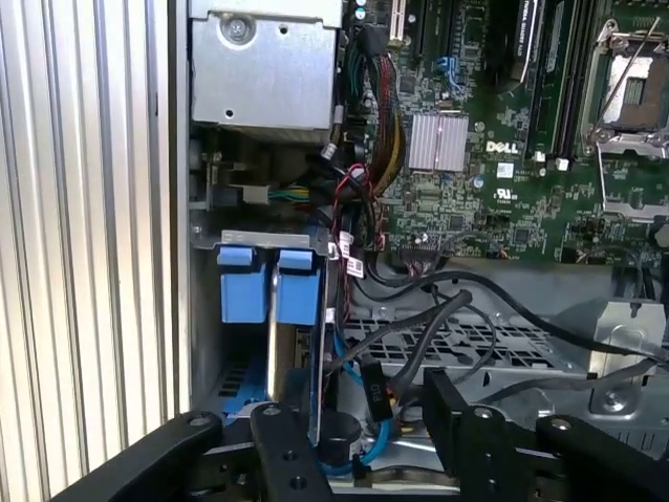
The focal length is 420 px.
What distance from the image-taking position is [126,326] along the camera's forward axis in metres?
0.37

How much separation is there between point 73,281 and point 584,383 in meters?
0.40

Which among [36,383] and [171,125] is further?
[36,383]

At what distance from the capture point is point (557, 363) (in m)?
0.30

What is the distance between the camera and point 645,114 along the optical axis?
33.7 cm

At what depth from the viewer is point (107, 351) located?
0.37m

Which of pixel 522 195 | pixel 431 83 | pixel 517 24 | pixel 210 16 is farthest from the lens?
pixel 522 195

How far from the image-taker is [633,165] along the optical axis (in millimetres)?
347

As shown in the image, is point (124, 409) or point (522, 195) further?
point (124, 409)

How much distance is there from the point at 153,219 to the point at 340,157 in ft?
0.55

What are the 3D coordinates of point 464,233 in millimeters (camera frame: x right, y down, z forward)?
(108, -15, 346)

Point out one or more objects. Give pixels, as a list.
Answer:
- black wire (418, 319)
- perforated metal cage (502, 339)

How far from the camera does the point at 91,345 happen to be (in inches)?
14.49

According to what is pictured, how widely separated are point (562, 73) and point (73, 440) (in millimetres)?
521

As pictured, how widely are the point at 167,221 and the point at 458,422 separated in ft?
1.01

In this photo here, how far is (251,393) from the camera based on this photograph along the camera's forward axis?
27.2cm

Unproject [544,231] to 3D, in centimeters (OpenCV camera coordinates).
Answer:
(18.1, -1.7, 35.7)

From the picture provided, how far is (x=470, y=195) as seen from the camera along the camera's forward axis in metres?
0.35
